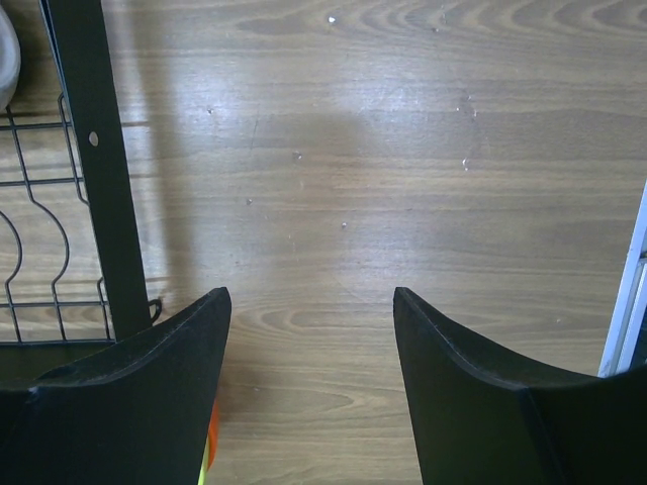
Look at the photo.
Question: How big is the depth gap between the spot at pixel (35, 231) and the spot at pixel (201, 351)? Write numbers in words.
Answer: Seven inches

Question: Check whether the distance from the camera to the spot at pixel (187, 163) is below 20 inches. Reply YES or NO.
Answer: YES

Question: From where the camera sits, does the spot at pixel (78, 148) lie nearer than the spot at pixel (425, 454)? Reply YES or NO.
Answer: NO

Question: Measure the straight-line distance from the spot at pixel (78, 148) to the spot at pixel (201, 351). Write numbers in words.
Answer: Six inches

Question: does the spot at pixel (443, 262) sit further than 5 inches away from the lens
Reply YES or NO.
Answer: YES

Question: Give the 3D distance separating the spot at pixel (187, 163) and the spot at pixel (425, 454). Write numbers in words.
Answer: Ten inches

